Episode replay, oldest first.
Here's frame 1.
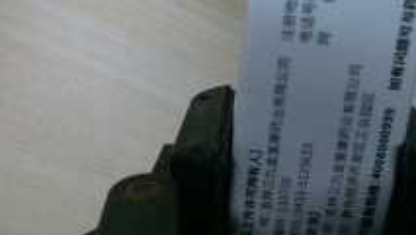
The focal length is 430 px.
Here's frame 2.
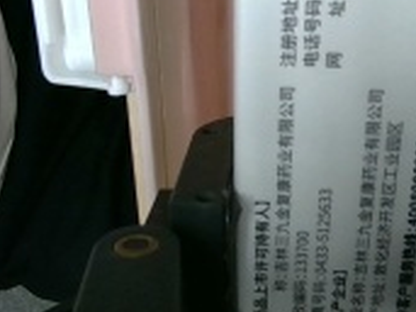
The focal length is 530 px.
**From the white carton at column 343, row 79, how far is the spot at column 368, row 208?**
2.1 cm

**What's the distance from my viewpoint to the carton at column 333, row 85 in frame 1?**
7.2 cm

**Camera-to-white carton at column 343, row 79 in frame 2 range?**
7.3 cm

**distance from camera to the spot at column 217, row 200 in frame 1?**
7.8 cm

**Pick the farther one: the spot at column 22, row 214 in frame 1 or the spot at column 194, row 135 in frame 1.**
the spot at column 22, row 214 in frame 1

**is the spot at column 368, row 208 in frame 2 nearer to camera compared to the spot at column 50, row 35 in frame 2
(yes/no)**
yes

